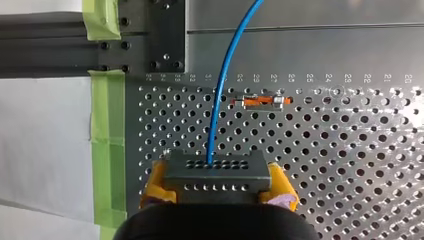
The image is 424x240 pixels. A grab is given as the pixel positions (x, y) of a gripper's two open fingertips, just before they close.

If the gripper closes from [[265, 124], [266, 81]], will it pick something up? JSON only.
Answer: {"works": true}

